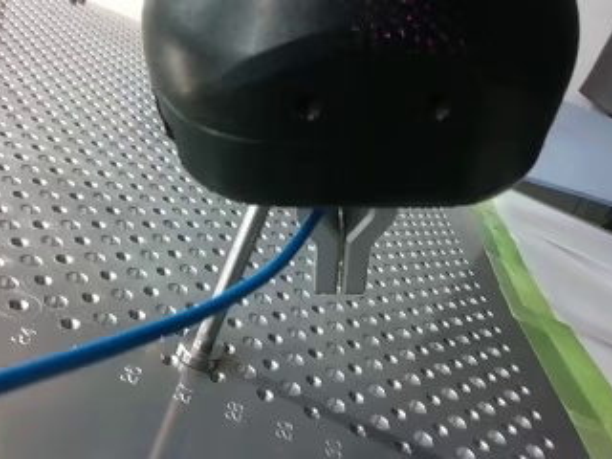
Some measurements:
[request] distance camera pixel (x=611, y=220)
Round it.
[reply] 90 cm
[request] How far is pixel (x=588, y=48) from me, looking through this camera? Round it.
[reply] 140 cm
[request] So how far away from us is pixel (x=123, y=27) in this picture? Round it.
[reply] 73 cm
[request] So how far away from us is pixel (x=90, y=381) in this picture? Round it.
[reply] 20 cm
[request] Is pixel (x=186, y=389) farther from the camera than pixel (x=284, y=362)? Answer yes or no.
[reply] No
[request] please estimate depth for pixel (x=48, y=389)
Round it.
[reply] 19 cm
